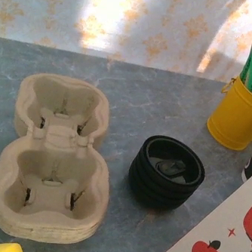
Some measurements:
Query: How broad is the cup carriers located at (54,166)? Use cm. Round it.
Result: 10
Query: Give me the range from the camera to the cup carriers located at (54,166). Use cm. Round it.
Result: 32
